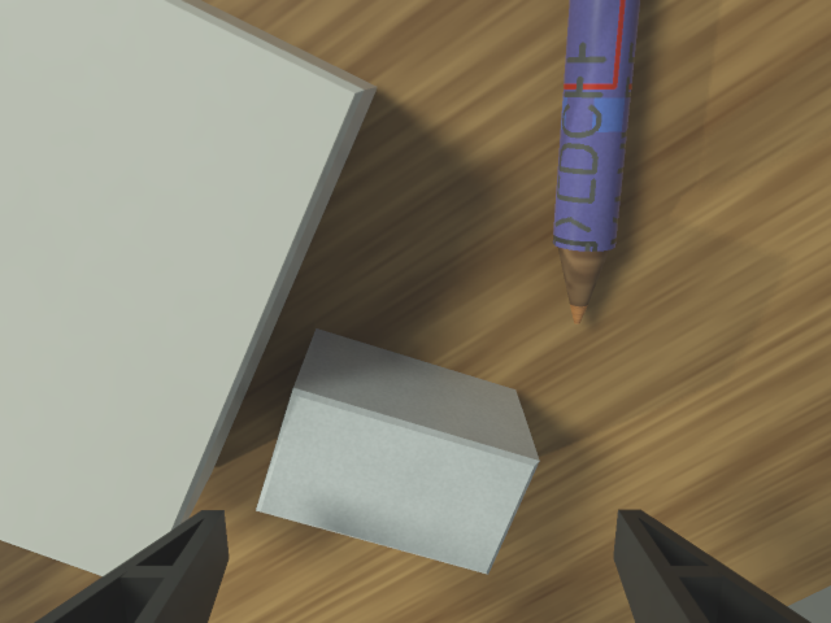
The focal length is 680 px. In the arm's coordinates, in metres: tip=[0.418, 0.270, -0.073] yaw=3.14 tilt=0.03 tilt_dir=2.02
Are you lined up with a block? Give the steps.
Block: pixel (400, 453)
Going straight down, the gripper lands at: (419, 466)
Error right in the image: about -0.003 m
Error up in the image: about 0.003 m
Image right, in the arm's axes = (cos(yaw), sin(yaw)) = (cos(3.14), sin(3.14)) = (-1.000, 0.002)
Image up, in the arm's axes = (-sin(yaw), cos(yaw)) = (-0.002, -1.000)
Move = error right * image right + error up * image up = -0.003 * (-1.000, 0.002) + 0.003 * (-0.002, -1.000) = (0.003, -0.003) m
New position = tip + move = (0.418, 0.270) + (0.003, -0.003) = (0.421, 0.267) m
Distance to move = sqrt(0.003^2 + (-0.003)^2) = 0.004 m
Lined up (within 0.02 m)? 0.004 < 0.02, so yes
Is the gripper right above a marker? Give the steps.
Marker: pixel (592, 139)
Going straight down, the gripper lands at: (419, 466)
Error right in the image: about 0.036 m
Error up in the image: about 0.062 m
Image right, in the arm's axes = (cos(yaw), sin(yaw)) = (cos(3.14), sin(3.14)) = (-1.000, 0.002)
Image up, in the arm's axes = (-sin(yaw), cos(yaw)) = (-0.002, -1.000)
Move = error right * image right + error up * image up = 0.036 * (-1.000, 0.002) + 0.062 * (-0.002, -1.000) = (-0.036, -0.062) m
New position = tip + move = (0.418, 0.270) + (-0.036, -0.062) = (0.382, 0.208) m
Distance to move = sqrt((-0.036)^2 + (-0.062)^2) = 0.072 m
Lined up (within 0.02 m)? 0.072 >= 0.02, so no
